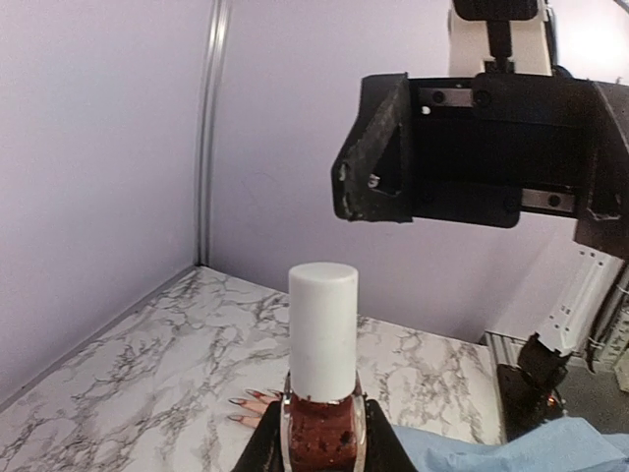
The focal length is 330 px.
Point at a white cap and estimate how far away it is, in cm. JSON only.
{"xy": [321, 287], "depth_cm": 6.7}
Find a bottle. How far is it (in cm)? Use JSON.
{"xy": [321, 422], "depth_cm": 6.9}
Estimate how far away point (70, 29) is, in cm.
31.9
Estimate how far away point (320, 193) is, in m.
0.695
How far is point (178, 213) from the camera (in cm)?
71.7
